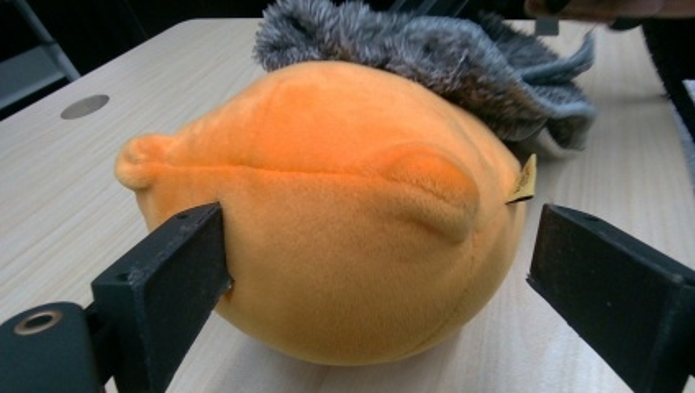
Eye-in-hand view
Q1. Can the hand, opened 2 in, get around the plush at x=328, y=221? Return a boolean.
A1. False

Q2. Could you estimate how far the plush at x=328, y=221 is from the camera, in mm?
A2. 79 mm

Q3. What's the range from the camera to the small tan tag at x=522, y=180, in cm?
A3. 10.1 cm

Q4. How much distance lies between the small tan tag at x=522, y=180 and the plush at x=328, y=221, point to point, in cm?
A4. 5.9 cm

